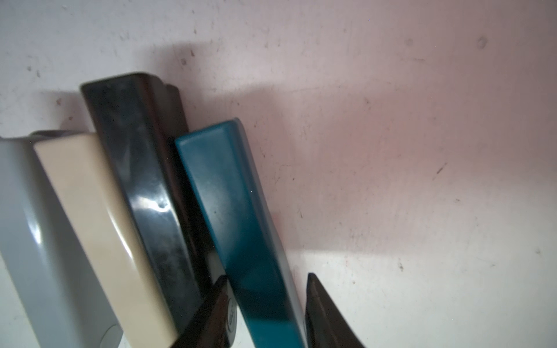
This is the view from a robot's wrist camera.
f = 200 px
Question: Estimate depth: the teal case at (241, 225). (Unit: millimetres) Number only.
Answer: 90

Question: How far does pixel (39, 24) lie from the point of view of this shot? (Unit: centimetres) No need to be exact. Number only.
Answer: 10

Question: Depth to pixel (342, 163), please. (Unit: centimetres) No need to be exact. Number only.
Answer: 11

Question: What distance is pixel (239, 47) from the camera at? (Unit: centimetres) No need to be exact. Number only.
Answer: 10

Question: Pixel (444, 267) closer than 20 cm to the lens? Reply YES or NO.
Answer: YES

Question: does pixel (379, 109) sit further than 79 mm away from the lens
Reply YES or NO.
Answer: YES

